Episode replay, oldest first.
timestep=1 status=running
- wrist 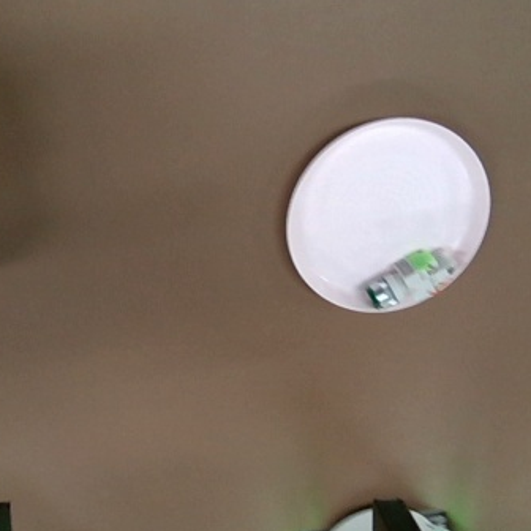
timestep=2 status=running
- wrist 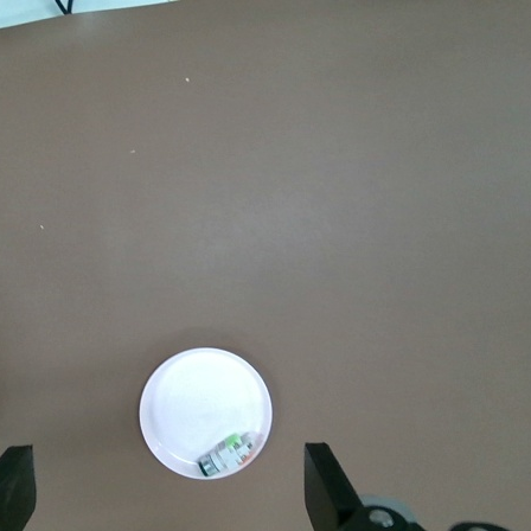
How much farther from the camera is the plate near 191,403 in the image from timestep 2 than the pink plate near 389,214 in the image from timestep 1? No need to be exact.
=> 0.09 meters.
